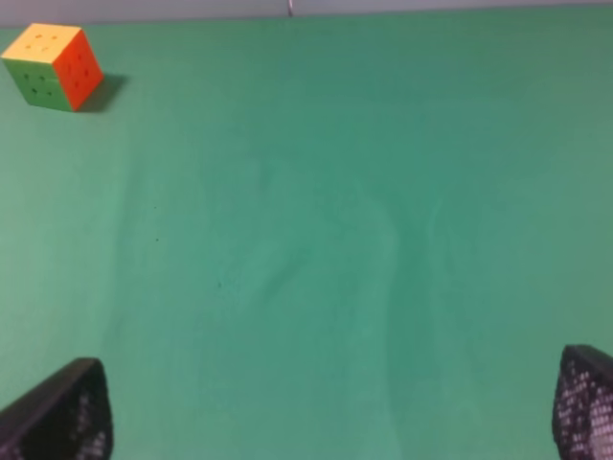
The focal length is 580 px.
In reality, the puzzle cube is 78 mm wide.
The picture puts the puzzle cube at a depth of 533 mm.
